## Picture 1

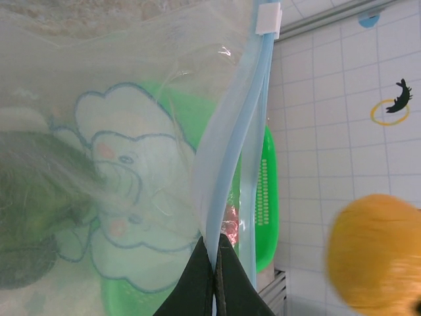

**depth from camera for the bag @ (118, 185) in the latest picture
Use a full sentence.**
The bag @ (118, 185) in the latest picture has a depth from the camera of 0.301 metres.

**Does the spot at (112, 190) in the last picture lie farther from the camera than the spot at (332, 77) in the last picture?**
no

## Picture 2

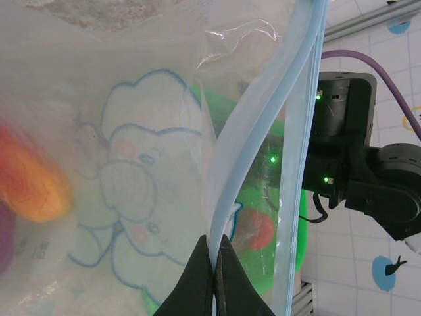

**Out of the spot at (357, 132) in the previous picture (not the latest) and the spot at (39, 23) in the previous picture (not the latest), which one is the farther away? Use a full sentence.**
Between the spot at (357, 132) in the previous picture (not the latest) and the spot at (39, 23) in the previous picture (not the latest), the object deeper in the scene is the spot at (357, 132) in the previous picture (not the latest).

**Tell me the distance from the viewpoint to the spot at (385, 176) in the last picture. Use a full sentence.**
The range from the camera to the spot at (385, 176) in the last picture is 0.219 metres.

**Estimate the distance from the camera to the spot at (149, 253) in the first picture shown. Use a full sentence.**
The spot at (149, 253) in the first picture shown lies at roughly 0.295 metres from the camera.

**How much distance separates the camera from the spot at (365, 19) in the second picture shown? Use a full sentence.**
Measured from the camera, the spot at (365, 19) in the second picture shown is 0.694 metres away.

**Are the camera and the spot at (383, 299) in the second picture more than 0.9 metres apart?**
no

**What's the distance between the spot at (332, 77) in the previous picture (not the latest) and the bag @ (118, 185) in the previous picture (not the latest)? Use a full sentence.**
distance from the spot at (332, 77) in the previous picture (not the latest) to the bag @ (118, 185) in the previous picture (not the latest) is roughly 0.678 metres

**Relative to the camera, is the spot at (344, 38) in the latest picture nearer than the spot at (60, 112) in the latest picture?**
no

